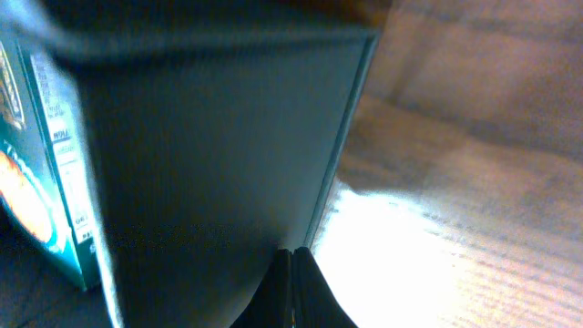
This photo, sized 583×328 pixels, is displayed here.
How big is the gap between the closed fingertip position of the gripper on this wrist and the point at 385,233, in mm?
38

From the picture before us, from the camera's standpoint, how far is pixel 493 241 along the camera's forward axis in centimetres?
8.8

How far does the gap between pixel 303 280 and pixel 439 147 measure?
54 mm

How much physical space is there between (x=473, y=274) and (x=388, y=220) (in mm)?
31

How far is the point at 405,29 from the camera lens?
79 millimetres

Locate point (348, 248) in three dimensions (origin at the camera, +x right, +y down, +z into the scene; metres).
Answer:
(0.024, 0.034, 0.116)

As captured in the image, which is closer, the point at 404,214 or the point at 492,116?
the point at 492,116

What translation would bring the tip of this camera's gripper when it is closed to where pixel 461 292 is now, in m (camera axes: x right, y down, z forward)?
(0.059, 0.009, 0.004)

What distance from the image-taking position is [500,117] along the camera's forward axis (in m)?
0.076

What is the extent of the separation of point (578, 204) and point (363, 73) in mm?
65

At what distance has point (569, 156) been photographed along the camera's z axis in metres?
0.071

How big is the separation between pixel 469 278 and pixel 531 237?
2.3 cm

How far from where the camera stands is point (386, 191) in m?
0.099

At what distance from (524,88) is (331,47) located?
0.157ft

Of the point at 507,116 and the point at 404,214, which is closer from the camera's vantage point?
the point at 507,116

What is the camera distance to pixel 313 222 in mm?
111

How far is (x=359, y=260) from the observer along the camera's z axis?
116 mm

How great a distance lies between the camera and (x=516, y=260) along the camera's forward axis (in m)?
0.086

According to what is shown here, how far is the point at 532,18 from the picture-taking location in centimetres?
6.6

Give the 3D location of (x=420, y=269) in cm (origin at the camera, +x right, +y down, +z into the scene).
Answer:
(4.6, 3.8, 10.3)

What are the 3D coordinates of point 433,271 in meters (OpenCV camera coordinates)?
(0.050, 0.038, 0.101)

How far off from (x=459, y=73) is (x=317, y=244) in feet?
0.266
